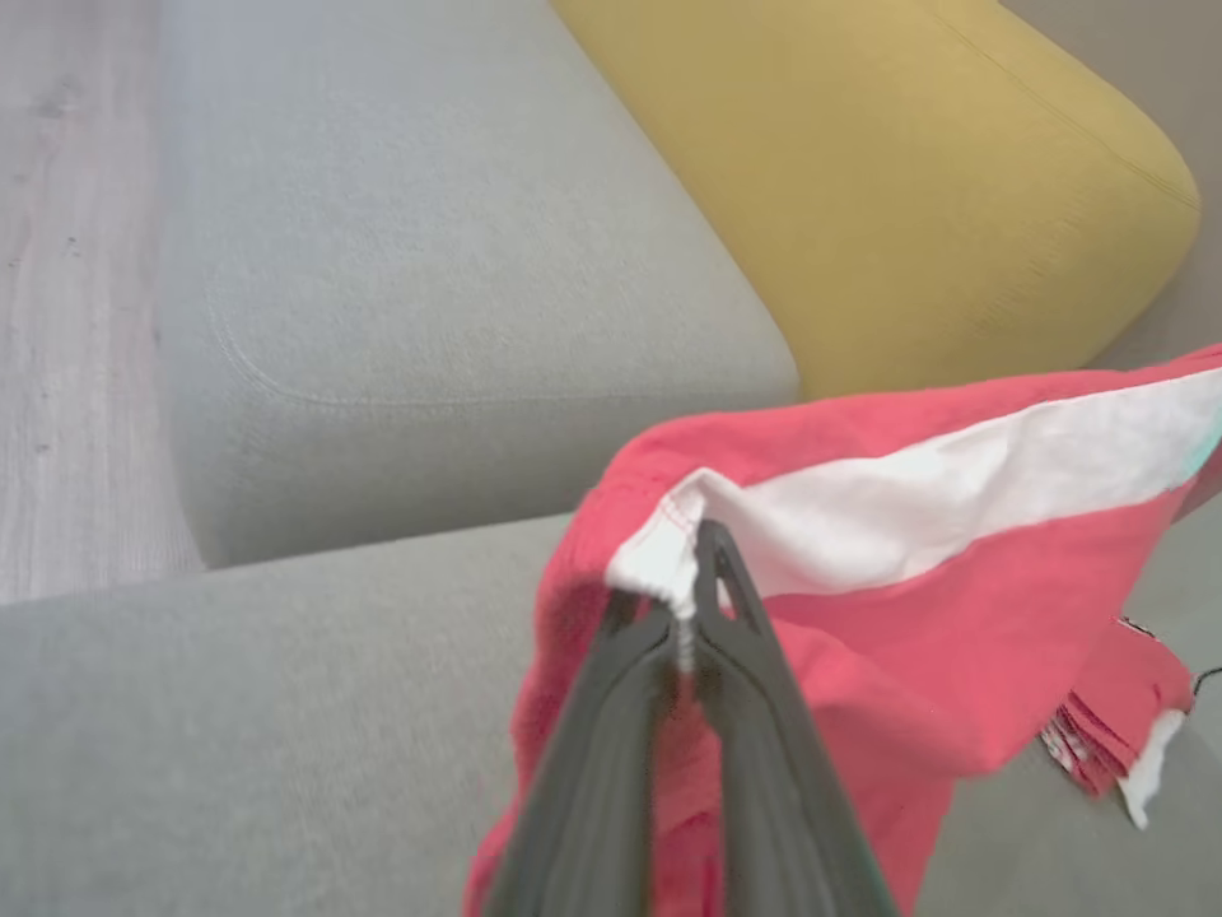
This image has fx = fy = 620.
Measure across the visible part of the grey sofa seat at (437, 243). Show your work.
Actual span ≈ 55.6 cm
Opposite edges: (160, 288), (691, 203)
Span in pixels = √((691 − 160)² + (288 − 203)²) = 538 px
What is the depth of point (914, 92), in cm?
61.9
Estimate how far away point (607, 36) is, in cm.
102.5
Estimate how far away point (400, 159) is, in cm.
55.5
